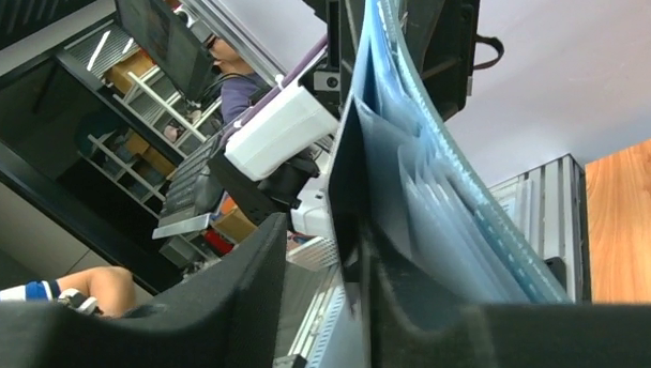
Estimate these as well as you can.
The real-world distance between the spot at column 0, row 146 and the spot at column 133, row 146 is approximately 1076 millimeters.
The spot at column 0, row 146 sits 3893 millimeters from the camera.
The nearer to the camera, of the spot at column 133, row 146 and the spot at column 581, row 212, is the spot at column 581, row 212.
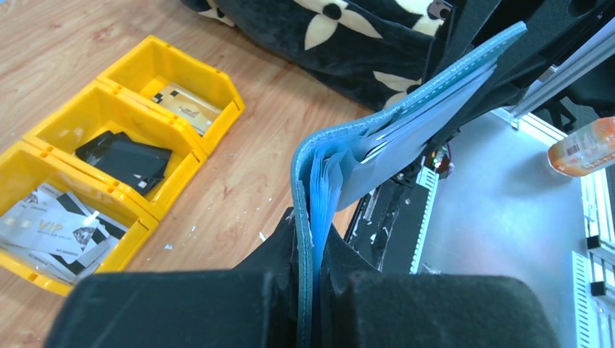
The real-world distance between the spot at column 50, row 292 and the spot at column 451, row 101 is approximately 480 millimeters.
The spot at column 562, row 183 sits 761 millimeters from the camera.
The nearer to the camera, of the spot at column 128, row 151 and the spot at column 451, row 101, is the spot at column 451, row 101.
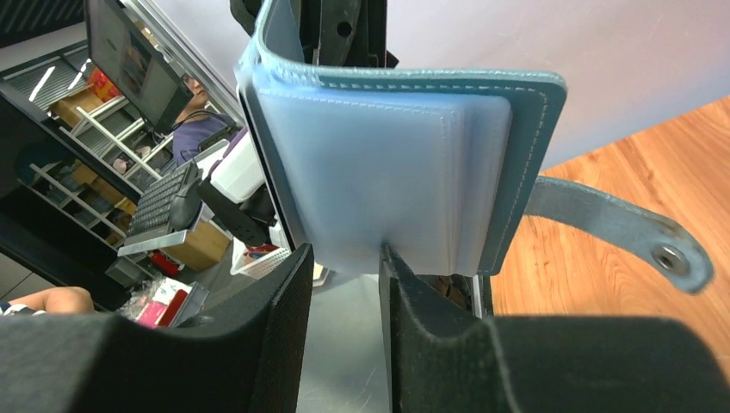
The real-world distance between the spot at column 292, row 327 and the spot at column 348, row 144 is approximately 55 millimeters.
The spot at column 584, row 21 sits 558 millimeters from the camera.
The nearer to the camera, of the spot at column 118, row 264 and the spot at column 176, row 198, is the spot at column 176, row 198.
